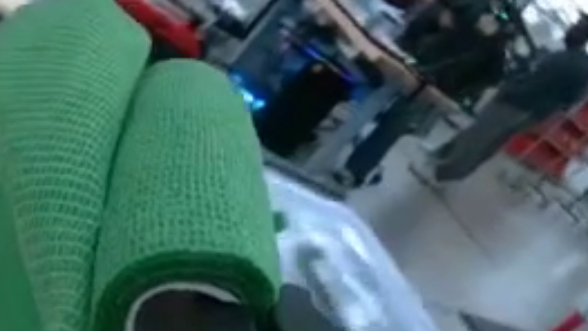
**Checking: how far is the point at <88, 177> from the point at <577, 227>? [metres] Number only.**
5.42

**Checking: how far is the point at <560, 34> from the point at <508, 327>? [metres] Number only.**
1.71

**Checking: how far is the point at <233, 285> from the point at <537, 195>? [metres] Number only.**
5.47

